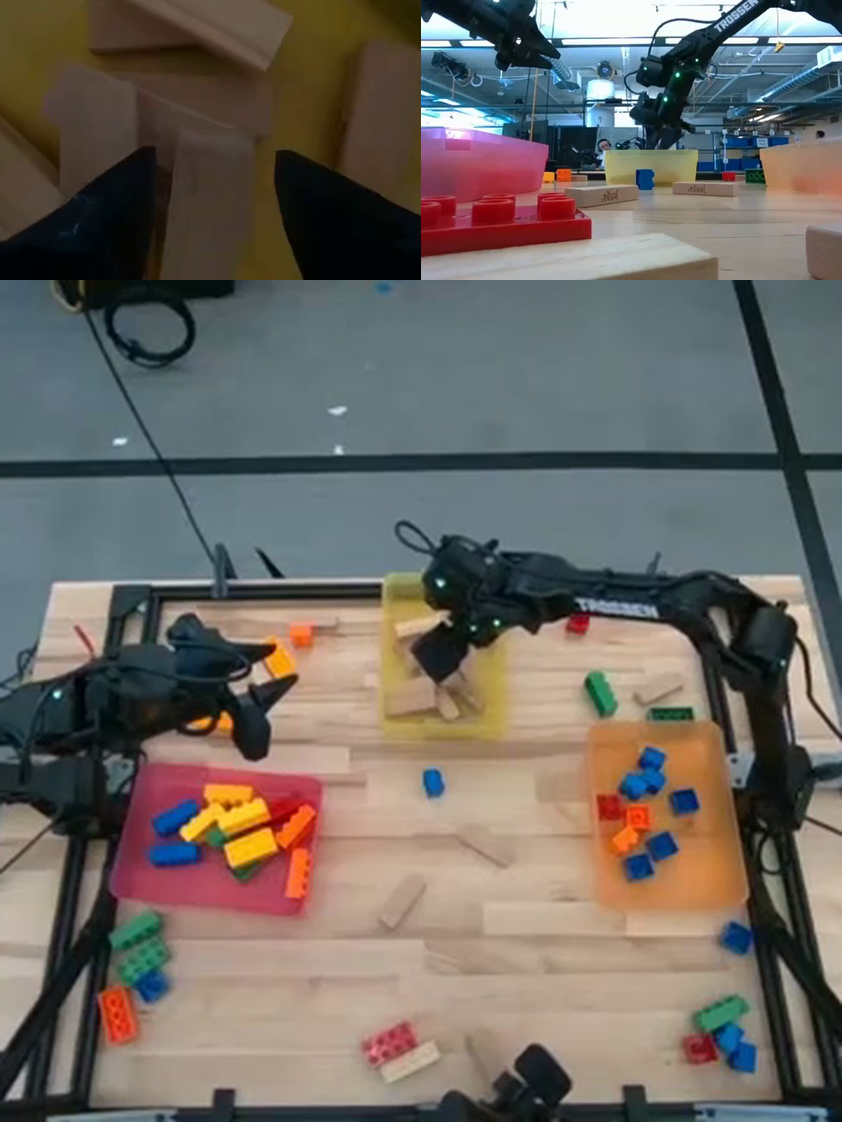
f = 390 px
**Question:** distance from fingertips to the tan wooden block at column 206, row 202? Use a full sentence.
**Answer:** The gap from the gripper tips to the tan wooden block at column 206, row 202 is around 3.6 cm.

